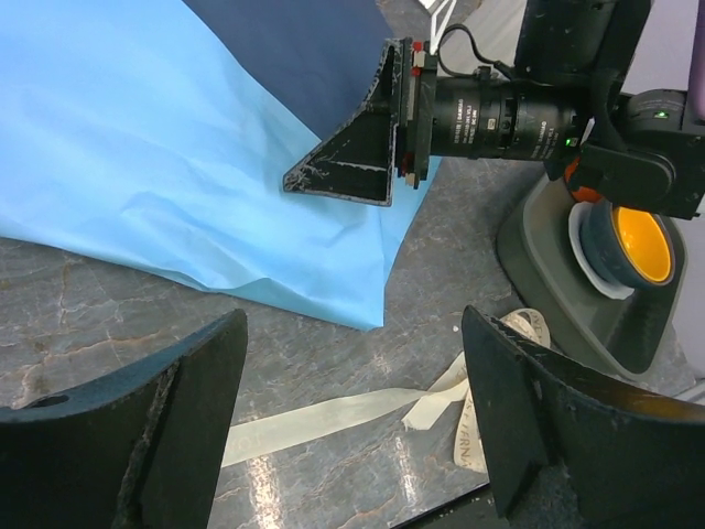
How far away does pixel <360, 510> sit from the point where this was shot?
Approximately 0.341 metres

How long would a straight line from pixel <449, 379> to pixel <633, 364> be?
Approximately 0.259 metres

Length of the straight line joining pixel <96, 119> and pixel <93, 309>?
Approximately 0.127 metres

